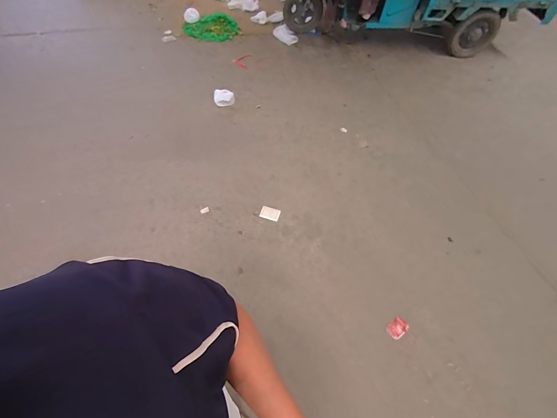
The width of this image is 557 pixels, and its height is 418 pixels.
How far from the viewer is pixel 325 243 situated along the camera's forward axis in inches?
63.22

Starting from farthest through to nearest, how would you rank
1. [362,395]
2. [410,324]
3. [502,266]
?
[502,266] > [410,324] > [362,395]

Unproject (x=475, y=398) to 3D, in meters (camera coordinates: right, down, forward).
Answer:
(0.846, 0.815, 1.199)

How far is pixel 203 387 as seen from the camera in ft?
0.775

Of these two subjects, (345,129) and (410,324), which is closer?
(410,324)

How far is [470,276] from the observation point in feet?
5.197

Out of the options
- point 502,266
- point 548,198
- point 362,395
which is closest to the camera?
point 362,395

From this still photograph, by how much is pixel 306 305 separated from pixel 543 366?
114.0 centimetres

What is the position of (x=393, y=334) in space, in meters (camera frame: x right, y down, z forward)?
(0.551, 0.605, 1.330)

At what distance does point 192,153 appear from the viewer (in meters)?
1.956

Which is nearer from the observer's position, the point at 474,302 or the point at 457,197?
the point at 474,302

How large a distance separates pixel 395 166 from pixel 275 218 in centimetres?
105.2

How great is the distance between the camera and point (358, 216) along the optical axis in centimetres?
174.8

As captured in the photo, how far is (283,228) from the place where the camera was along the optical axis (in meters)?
1.664

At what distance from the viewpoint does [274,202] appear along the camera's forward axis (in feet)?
5.813

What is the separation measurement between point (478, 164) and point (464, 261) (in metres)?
0.934

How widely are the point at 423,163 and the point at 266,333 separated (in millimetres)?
1742

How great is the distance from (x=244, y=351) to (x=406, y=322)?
4.182ft

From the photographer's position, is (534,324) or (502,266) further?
(502,266)

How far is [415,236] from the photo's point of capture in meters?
1.693

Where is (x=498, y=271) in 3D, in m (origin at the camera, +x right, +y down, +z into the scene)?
(1.260, 0.358, 1.616)

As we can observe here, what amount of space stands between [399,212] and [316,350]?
3.398 ft

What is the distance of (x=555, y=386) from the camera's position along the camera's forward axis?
1.278m
